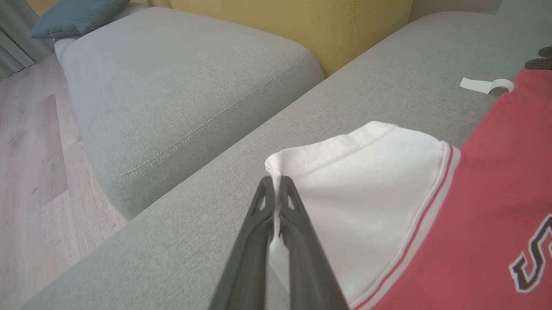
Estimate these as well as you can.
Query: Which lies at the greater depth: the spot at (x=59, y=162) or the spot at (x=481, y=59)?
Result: the spot at (x=59, y=162)
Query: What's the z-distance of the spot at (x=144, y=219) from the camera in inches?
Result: 10.1 in
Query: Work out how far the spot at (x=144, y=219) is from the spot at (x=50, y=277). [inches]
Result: 28.1 in
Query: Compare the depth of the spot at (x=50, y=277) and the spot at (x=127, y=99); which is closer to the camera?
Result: the spot at (x=127, y=99)
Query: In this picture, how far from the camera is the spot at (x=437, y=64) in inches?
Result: 12.5 in
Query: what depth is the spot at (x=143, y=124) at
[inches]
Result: 15.5 in
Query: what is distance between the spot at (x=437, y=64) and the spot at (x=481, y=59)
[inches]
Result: 2.7 in
